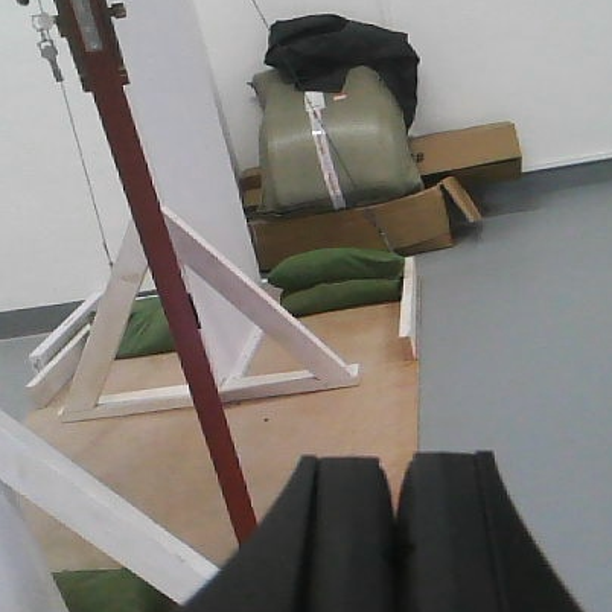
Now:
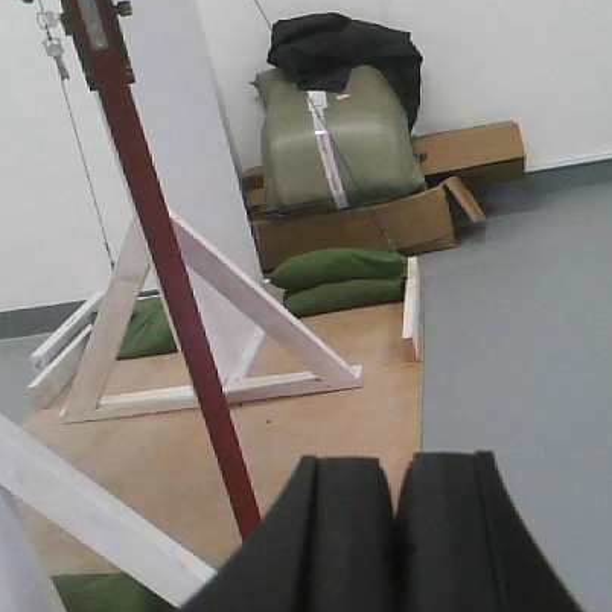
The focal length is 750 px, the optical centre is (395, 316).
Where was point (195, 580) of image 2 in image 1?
[196, 576]
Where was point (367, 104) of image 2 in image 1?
[364, 105]
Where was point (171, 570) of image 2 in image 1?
[171, 565]
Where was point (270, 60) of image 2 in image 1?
[267, 61]
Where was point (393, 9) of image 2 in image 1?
[390, 10]
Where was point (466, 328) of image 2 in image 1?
[463, 327]
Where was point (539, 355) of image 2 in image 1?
[535, 354]
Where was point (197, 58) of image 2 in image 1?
[195, 59]
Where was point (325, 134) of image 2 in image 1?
[322, 135]
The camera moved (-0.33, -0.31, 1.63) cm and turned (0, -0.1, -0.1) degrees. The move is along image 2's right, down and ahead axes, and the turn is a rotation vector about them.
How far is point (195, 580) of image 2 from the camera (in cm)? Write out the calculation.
Match in image 1: (196, 576)
Lens distortion: small
With the camera's turn undone = (196, 576) rotated by (0, 0.1, 0.1) degrees = (197, 576)
Shift in y = 576 - 580 = -4 px, too small to triangulate
Depth by eye: about 114.0 cm
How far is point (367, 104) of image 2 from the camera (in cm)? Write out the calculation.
Match in image 1: (364, 105)
Lens distortion: small
With the camera's turn undone = (364, 105) rotated by (0, 0.1, 0.1) degrees = (366, 105)
Shift in x = 366 - 367 = -1 px, too small to triangulate
Depth by eye: about 290.3 cm
